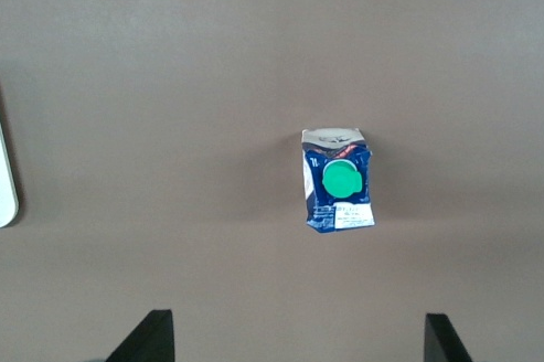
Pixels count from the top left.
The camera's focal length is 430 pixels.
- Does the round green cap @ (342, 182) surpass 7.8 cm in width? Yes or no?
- No.
